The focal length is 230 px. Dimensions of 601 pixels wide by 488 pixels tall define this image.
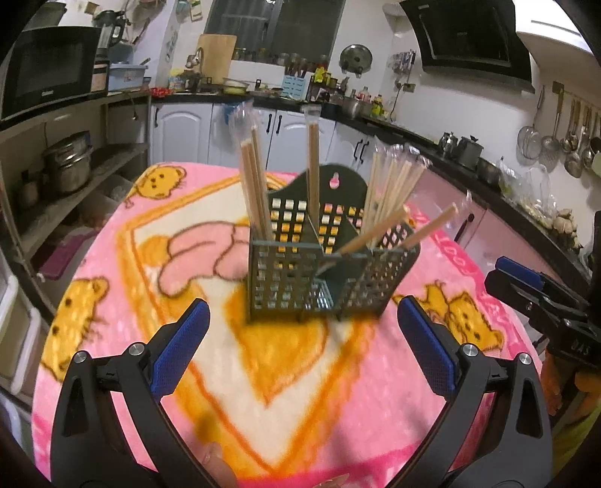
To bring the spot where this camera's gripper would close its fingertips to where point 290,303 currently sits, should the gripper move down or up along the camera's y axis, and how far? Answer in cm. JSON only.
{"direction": "down", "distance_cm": 3.5}

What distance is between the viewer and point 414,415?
17.1cm

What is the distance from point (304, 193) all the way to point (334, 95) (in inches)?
72.95

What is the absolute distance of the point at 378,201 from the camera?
0.271m

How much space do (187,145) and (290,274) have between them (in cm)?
147.5

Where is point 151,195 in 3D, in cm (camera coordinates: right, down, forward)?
(-31.9, -9.5, 41.9)

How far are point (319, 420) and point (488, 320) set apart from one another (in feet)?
1.210

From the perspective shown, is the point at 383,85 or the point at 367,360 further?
the point at 383,85

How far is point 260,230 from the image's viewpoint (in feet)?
0.629

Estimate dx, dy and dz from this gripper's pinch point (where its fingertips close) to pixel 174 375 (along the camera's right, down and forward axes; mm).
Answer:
(-47, 16, -65)

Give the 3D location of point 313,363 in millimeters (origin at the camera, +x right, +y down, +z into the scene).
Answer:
(13, 130, 217)

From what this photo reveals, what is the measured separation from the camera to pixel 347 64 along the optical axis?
1.608 m

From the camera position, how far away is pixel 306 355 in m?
0.224

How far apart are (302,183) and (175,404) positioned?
0.842 ft

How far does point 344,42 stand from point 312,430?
2374 millimetres

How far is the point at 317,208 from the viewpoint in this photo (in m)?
0.259

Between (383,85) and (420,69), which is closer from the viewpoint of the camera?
(420,69)

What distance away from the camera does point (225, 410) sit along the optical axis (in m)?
0.156

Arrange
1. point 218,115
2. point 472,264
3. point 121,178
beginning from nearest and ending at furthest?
point 472,264 < point 121,178 < point 218,115

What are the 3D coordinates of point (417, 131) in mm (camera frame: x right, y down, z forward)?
(843, -777, 1384)

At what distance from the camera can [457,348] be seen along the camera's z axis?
6.6 centimetres

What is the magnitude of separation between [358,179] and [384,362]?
21.4 cm

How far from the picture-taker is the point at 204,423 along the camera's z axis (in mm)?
140

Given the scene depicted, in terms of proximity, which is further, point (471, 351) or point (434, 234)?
point (434, 234)

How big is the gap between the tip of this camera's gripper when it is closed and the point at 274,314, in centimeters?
13.3

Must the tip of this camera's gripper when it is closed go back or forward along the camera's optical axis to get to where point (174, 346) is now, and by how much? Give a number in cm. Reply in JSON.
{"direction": "back", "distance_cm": 6.1}

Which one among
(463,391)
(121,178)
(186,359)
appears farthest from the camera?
(121,178)
